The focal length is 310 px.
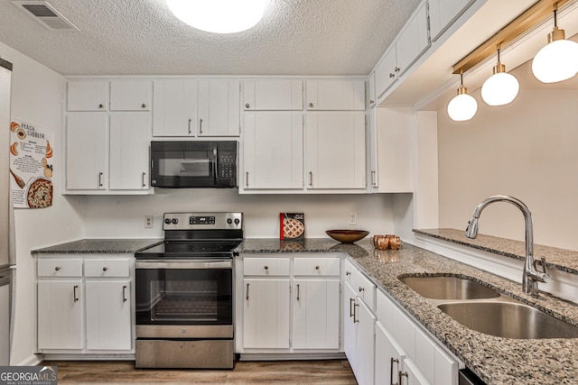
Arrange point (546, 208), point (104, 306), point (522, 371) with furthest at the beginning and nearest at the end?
point (546, 208) > point (104, 306) > point (522, 371)

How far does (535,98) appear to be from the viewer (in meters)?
2.94

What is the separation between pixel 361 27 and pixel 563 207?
257 centimetres

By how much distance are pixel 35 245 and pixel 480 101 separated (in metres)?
3.95

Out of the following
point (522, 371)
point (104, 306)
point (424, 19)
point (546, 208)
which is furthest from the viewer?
point (546, 208)

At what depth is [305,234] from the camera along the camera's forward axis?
3.01 metres

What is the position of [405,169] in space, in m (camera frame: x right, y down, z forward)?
(0.97, -0.20, 2.61)

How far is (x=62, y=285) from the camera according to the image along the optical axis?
2.38 meters

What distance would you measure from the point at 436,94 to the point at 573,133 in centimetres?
174

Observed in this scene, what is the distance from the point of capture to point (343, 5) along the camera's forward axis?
5.69ft

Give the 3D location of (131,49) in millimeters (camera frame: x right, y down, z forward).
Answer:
(-1121, -1021, 2221)

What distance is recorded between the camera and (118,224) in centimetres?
299

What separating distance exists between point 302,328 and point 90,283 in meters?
1.66

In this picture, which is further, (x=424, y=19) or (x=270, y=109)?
(x=270, y=109)

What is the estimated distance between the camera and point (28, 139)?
2336 mm

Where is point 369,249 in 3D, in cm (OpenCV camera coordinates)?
(63, 44, 242)

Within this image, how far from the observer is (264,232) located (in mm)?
2996

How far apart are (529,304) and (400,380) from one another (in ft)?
1.90

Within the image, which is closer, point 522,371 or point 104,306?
point 522,371

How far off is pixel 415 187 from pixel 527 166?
50.9 inches

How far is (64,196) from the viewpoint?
2732 millimetres

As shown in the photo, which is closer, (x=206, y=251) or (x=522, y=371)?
(x=522, y=371)

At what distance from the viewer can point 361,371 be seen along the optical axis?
1.88 m
